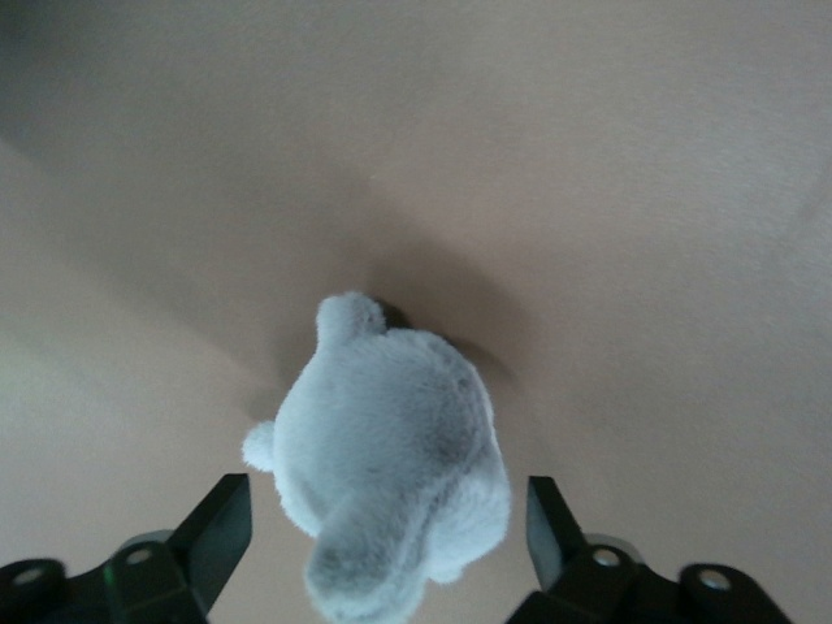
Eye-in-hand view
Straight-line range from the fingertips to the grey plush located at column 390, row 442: 3.5 centimetres.
